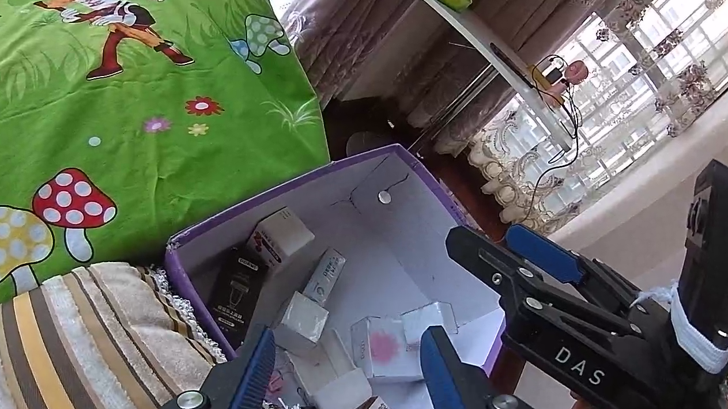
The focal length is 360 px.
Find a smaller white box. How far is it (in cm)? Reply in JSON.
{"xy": [301, 320], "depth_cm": 32.0}
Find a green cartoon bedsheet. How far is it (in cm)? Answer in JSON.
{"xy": [119, 71], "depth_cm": 25.9}
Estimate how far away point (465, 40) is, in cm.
124.2
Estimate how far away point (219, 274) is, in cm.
30.3
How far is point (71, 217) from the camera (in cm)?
18.4
